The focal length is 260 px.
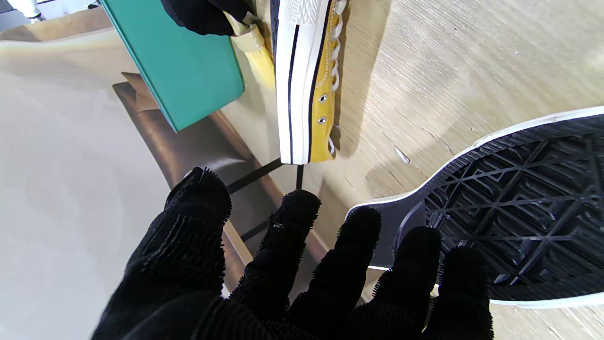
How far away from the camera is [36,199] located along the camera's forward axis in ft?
1.62

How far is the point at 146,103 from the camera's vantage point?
634 mm

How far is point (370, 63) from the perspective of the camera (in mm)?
209

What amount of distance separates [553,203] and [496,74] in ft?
0.25

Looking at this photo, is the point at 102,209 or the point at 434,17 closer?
the point at 434,17

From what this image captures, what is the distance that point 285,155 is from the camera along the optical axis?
0.28 metres

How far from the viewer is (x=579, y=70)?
0.11 metres

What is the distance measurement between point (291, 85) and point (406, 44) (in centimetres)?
9.1

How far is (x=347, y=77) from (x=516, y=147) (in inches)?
6.12

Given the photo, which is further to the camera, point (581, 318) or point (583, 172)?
point (581, 318)

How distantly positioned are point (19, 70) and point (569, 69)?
3.055 feet

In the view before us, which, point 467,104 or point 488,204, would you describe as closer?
point 488,204

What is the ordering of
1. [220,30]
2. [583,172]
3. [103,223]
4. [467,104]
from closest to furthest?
[583,172] → [467,104] → [220,30] → [103,223]

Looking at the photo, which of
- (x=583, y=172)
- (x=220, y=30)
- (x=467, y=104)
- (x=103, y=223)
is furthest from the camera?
(x=103, y=223)

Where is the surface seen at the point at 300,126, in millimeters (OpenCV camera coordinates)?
(6, -52, 250)

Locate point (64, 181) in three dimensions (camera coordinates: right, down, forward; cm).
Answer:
(-47.0, 0.1, 52.0)

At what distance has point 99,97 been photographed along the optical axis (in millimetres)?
613

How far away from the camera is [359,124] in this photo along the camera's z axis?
259 millimetres

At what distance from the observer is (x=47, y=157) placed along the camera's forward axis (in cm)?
52.9

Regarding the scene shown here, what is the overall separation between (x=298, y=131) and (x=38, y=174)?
58.0 centimetres

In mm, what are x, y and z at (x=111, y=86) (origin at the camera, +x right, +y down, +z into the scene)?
(-454, -233, 633)

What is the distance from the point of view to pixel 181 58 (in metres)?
0.39

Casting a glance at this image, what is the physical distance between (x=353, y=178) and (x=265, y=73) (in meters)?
0.20
